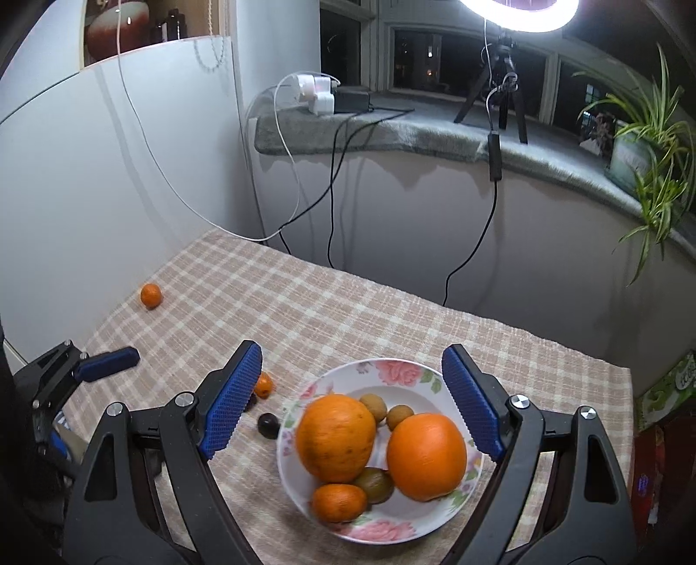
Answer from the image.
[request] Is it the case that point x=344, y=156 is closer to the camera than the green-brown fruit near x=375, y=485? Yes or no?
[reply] no
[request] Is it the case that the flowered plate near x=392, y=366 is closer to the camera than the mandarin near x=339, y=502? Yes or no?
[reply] no
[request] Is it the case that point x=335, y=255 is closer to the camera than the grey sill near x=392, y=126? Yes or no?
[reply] no
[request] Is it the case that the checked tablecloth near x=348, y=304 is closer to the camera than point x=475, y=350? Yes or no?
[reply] no
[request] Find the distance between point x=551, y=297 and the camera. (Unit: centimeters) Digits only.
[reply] 39
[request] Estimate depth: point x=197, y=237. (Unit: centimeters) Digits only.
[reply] 49
